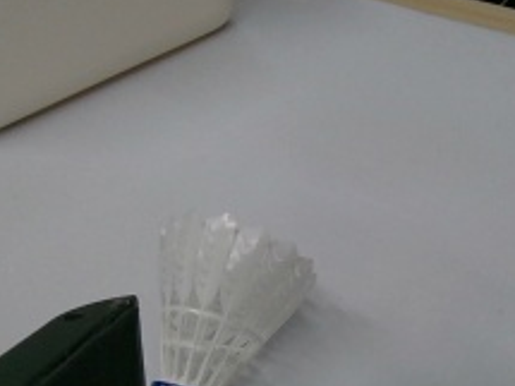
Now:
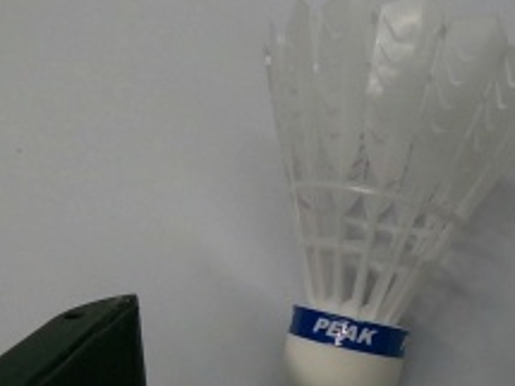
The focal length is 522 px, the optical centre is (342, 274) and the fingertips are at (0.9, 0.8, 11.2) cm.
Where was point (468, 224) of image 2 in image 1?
[269, 343]
